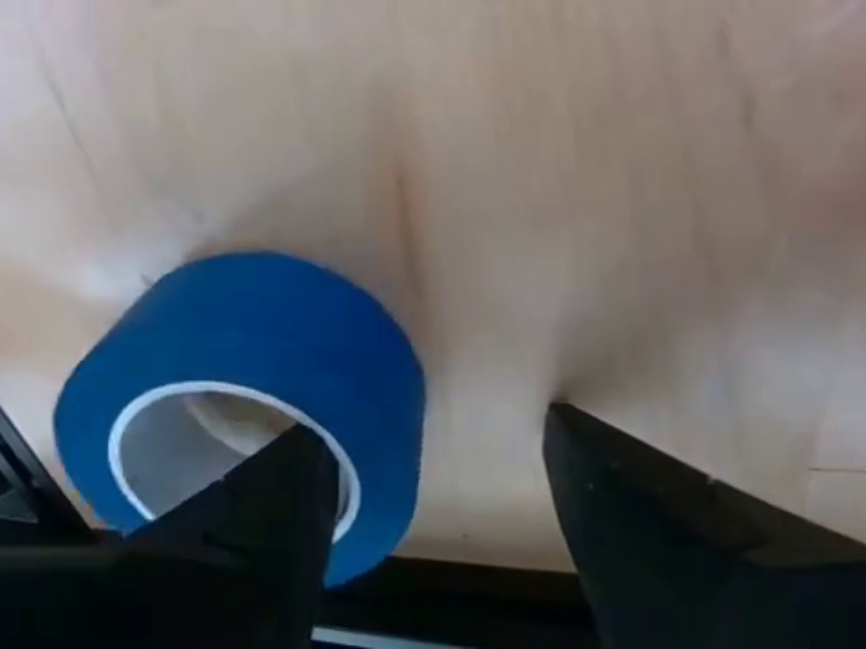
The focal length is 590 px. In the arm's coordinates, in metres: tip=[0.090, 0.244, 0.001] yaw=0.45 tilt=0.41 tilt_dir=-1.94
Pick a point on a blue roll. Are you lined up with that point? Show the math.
Blue roll: pixel (257, 361)
Going straight down, the gripper lands at: (441, 428)
Gap right in the image: about -0.024 m
Gap up in the image: about 0.026 m
Image right, in the arm's axes = (cos(yaw), sin(yaw)) = (cos(0.45), sin(0.45)) = (0.900, 0.435)
Image up, in the arm's axes = (-sin(yaw), cos(yaw)) = (-0.435, 0.900)
Move = gap right * image right + gap up * image up = -0.024 * (0.900, 0.435) + 0.026 * (-0.435, 0.900) = (-0.033, 0.013) m
Target = tip + move = (0.090, 0.244) + (-0.033, 0.013) = (0.057, 0.257) m
Length of the move = sqrt((-0.033)^2 + 0.013^2) = 0.035 m
Lined up (within 0.02 m)? 0.035 >= 0.02, so no
